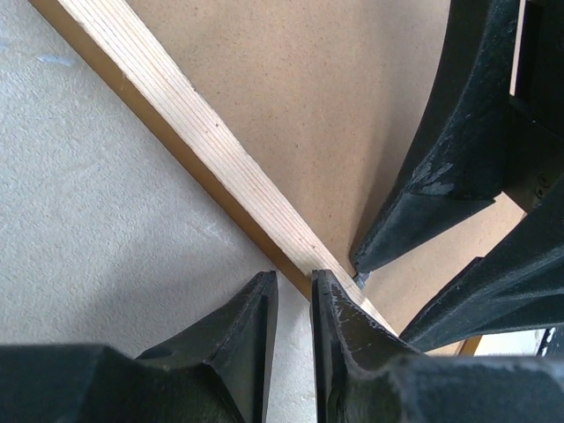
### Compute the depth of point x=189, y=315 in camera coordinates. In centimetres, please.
Looks like 14.3 centimetres.

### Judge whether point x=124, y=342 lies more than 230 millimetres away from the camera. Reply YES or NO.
NO

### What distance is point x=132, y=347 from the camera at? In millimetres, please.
About 133 millimetres from the camera.

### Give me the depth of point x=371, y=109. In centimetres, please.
About 17.7 centimetres from the camera.

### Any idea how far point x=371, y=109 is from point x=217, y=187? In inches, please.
Estimated: 3.4 inches.

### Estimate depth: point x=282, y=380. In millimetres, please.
I'd say 167 millimetres.

